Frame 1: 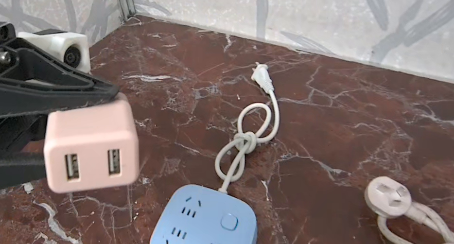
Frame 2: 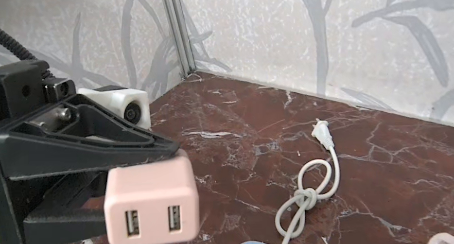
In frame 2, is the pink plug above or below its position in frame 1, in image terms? below
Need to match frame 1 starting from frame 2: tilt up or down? down
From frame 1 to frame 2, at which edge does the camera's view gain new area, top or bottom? top
